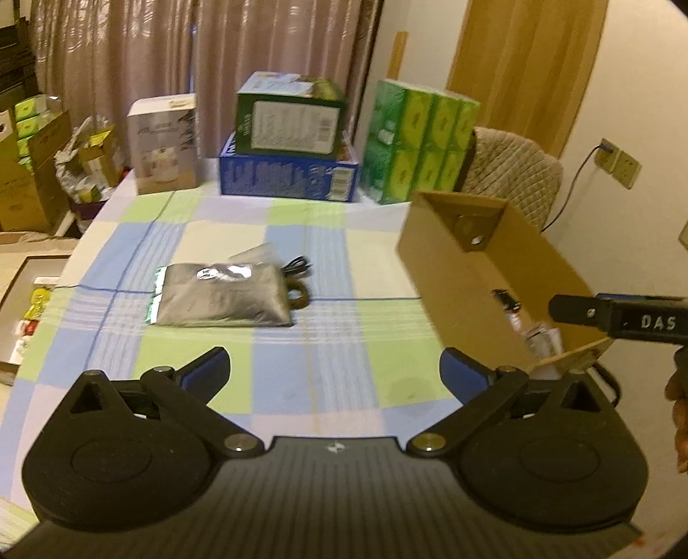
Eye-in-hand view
Query: Please identify which of the surface at 542,150 and the surface at 161,287 is nearest the camera. Tell me briefly.
Result: the surface at 161,287
Query: Please identify which of the surface at 220,316 and the surface at 345,189 is nearest the camera. Tell me briefly.
Result: the surface at 220,316
Query: Please identify which of the surface at 251,392 and the surface at 143,189 is nearest the camera. Tell me briefly.
Result: the surface at 251,392
Query: What depth does the camera see the surface at 133,149 at? Tell me briefly.
Result: Maybe 0.506 metres.
Query: For the log: distance between the surface at 251,392 and the surface at 345,189? Tell me briefly.
Result: About 0.450 metres.
